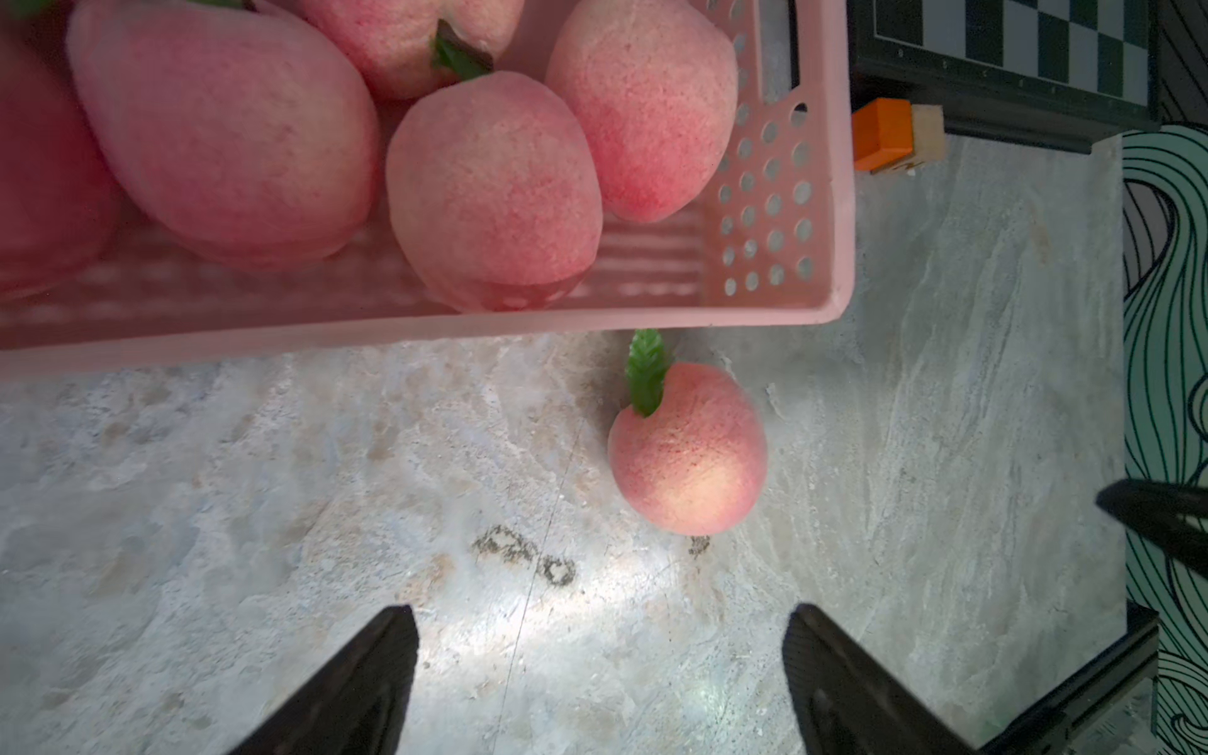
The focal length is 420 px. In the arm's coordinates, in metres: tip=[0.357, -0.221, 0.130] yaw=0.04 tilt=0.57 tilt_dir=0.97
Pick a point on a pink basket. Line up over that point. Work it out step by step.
Pink basket: pixel (752, 258)
Where the gripper would land: (508, 489)
Error right in the image ~ 0.113 m
Error up in the image ~ 0.106 m
Image right, in the arm's axes = (cos(yaw), sin(yaw)) = (cos(0.04), sin(0.04)) = (0.999, 0.040)
Image up, in the arm's axes = (-sin(yaw), cos(yaw)) = (-0.040, 0.999)
Move = error right * image right + error up * image up = 0.113 * (0.999, 0.040) + 0.106 * (-0.040, 0.999) = (0.109, 0.110) m
Goal = tip + move = (0.357, -0.221) + (0.109, 0.110) = (0.466, -0.111) m
Length of the move = sqrt(0.109**2 + 0.110**2) = 0.155 m
Lined up before the move (within 0.02 m)? 0.155 >= 0.02, so no
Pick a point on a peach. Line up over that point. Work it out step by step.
Peach: pixel (233, 116)
Where the gripper would land: (508, 489)
Error right in the image ~ -0.082 m
Error up in the image ~ 0.116 m
Image right, in the arm's axes = (cos(yaw), sin(yaw)) = (cos(0.04), sin(0.04)) = (0.999, 0.040)
Image up, in the arm's axes = (-sin(yaw), cos(yaw)) = (-0.040, 0.999)
Move = error right * image right + error up * image up = -0.082 * (0.999, 0.040) + 0.116 * (-0.040, 0.999) = (-0.087, 0.113) m
Goal = tip + move = (0.357, -0.221) + (-0.087, 0.113) = (0.270, -0.108) m
Length of the move = sqrt((-0.087)**2 + 0.113**2) = 0.143 m
Lined up before the move (within 0.02 m)? 0.143 >= 0.02, so no
